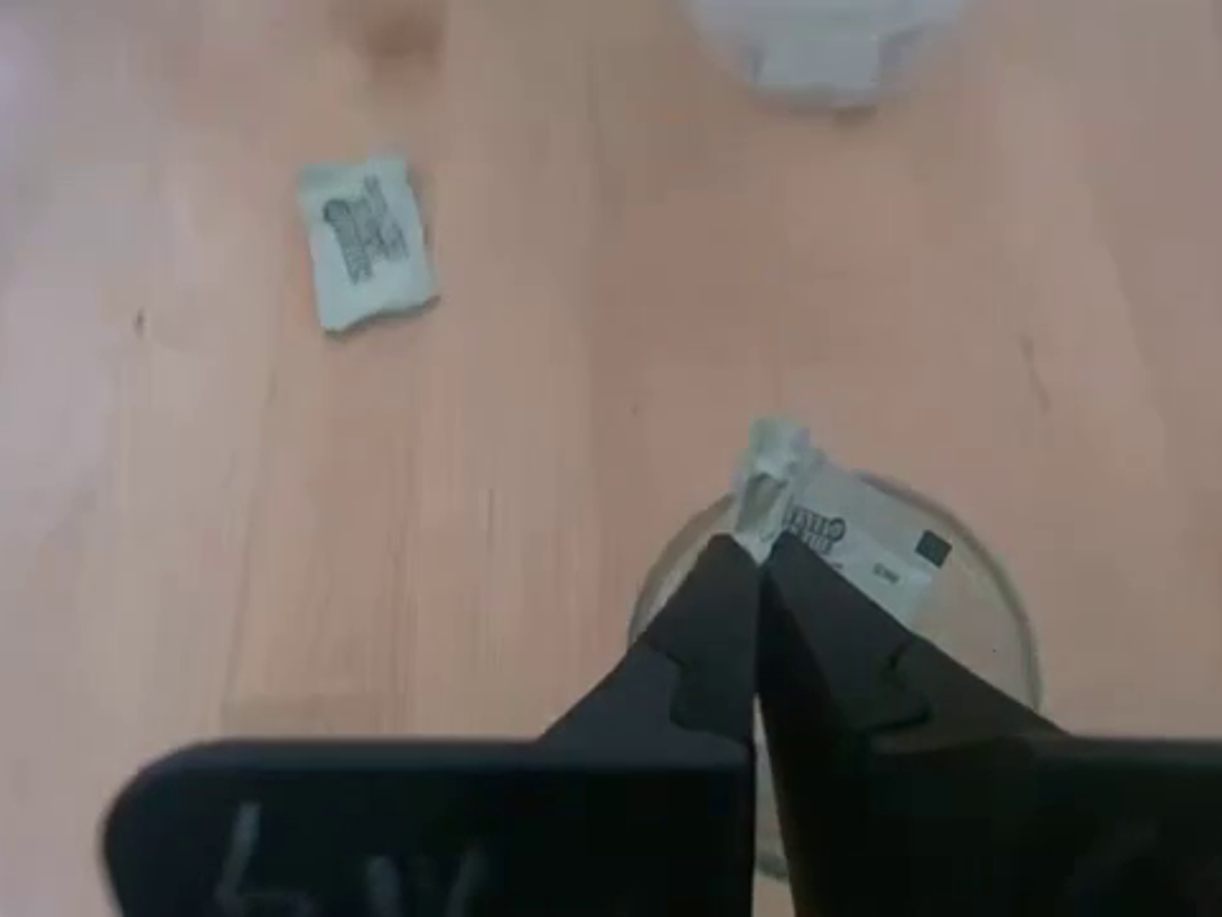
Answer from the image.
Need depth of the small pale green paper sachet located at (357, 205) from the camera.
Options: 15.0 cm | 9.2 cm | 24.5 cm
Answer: 24.5 cm
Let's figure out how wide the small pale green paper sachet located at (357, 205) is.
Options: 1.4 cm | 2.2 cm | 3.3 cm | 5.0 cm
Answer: 3.3 cm
